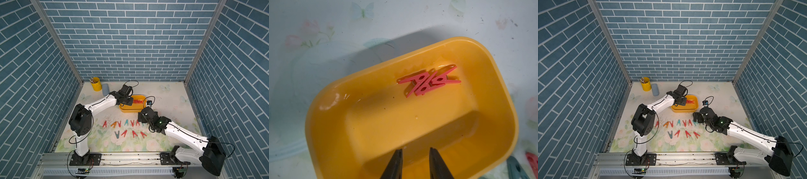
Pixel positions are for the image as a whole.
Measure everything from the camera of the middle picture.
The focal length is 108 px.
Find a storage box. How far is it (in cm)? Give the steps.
Pixel: (328, 119)
Opposite edges: (312, 162), (508, 92)
Span in pixels = sqrt((508 - 312)^2 + (162 - 92)^2) = 208 px
Physical span ≈ 24.5 cm
Distance from the camera = focal length * physical span / span in pixels = 108 * 24.5 / 208 = 12.7 cm
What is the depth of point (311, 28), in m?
0.187
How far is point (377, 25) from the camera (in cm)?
20.1
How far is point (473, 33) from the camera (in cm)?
22.4
